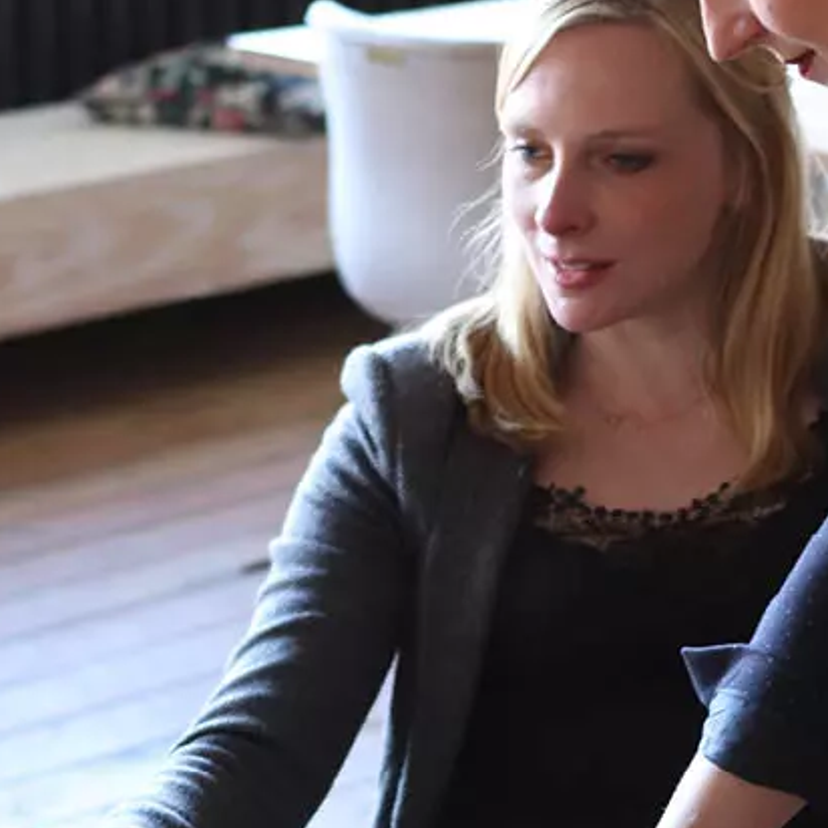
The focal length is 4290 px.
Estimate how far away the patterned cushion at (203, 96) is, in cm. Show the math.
Opposite edges: (81, 94), (323, 110)
True size ≈ 37.8 cm
Apparent size = √((323 − 81)² + (110 − 94)²) = 243 px
Distance from the camera = focal length × true size ÷ apparent size = 4290 × 37.8 ÷ 243 = 667.3 cm
